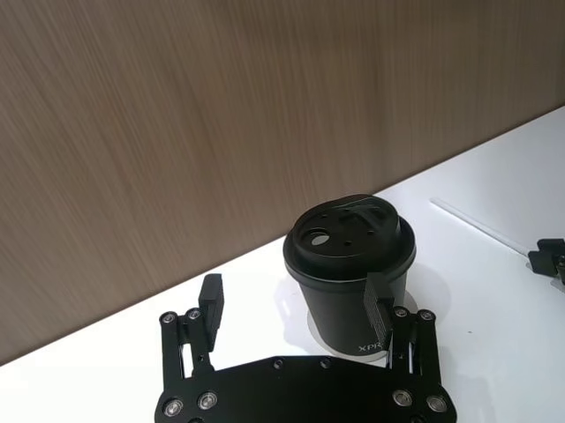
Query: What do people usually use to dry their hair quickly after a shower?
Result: A hair dryer
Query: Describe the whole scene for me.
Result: A black lidded cup stands on a white surface, with the two dark fingers of a gripper reaching toward it. A thin white stick lies on the surface to the right, next to part of a black object at the edge of the view. Behind them is a brown panel with a wood-grain look.
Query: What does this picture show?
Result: It shows a black gripper in front of a dark takeaway-style cup on a white surface, with a wood-grain panel behind.
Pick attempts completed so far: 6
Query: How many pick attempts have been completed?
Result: 6 pick attempts
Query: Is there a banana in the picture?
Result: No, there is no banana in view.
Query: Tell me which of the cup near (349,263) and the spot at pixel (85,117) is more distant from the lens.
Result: spot at pixel (85,117)
